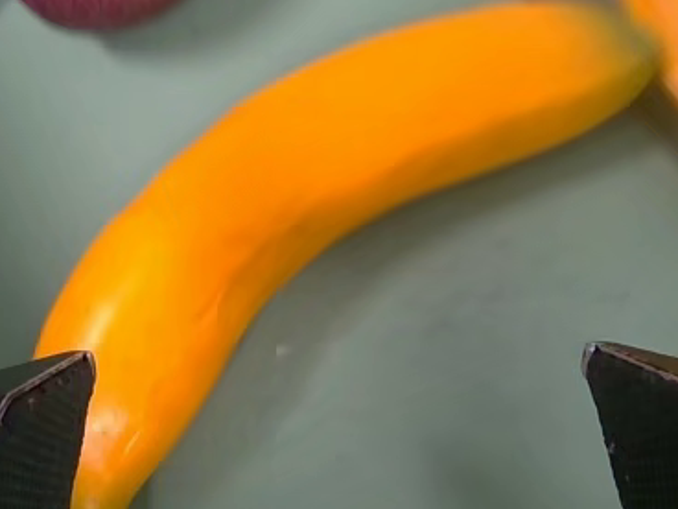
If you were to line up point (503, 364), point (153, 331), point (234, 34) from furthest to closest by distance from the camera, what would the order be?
point (234, 34) > point (503, 364) > point (153, 331)

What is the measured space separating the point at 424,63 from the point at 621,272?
0.232 feet

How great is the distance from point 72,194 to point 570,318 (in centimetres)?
13.8

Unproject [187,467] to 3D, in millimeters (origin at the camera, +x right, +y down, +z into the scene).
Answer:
(-39, 54, 179)

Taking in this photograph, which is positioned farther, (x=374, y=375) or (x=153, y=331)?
(x=374, y=375)

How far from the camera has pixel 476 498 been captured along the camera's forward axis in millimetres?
170

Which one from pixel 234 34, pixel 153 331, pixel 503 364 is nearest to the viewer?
pixel 153 331

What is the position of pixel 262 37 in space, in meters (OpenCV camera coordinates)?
(-0.022, -0.062, 0.214)

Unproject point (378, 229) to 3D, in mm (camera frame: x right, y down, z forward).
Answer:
(10, -6, 194)

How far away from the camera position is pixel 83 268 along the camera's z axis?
0.156 meters

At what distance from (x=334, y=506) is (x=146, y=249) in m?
0.076

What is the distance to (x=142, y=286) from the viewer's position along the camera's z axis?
15.1 cm

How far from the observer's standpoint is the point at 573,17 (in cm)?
17.7

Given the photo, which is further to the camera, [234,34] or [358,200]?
[234,34]

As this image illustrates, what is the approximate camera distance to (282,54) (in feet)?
0.697

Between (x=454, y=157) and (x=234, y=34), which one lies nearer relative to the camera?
(x=454, y=157)

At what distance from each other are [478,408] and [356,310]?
38mm

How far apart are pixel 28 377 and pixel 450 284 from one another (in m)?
0.127

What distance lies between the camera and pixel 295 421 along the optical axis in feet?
0.593

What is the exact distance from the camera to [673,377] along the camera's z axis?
0.084 m

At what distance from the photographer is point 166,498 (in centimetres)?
17.7

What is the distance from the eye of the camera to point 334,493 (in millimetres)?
174
